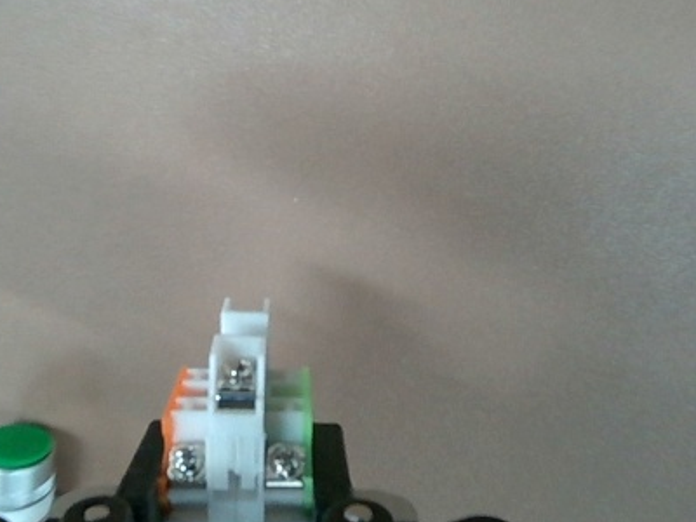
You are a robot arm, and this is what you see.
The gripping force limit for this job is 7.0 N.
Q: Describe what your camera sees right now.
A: A white plastic part with three metal screws, with orange and green pieces on either side, sits at the bottom of the view between black parts. To its left is a silver and white cylindrical object with a green top. The rest of the view is a plain, greyish-beige surface with soft shadows.
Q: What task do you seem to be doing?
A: Handling a small plastic part with screws
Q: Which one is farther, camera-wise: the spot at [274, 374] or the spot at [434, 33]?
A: The spot at [434, 33].
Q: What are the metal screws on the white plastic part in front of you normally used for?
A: Screws like these are normally used to fasten things or clamp wires in place.
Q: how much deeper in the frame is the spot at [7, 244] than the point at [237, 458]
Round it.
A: ~3 inches.
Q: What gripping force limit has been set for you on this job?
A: 7.0 N
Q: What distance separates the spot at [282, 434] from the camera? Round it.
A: ~6 inches.
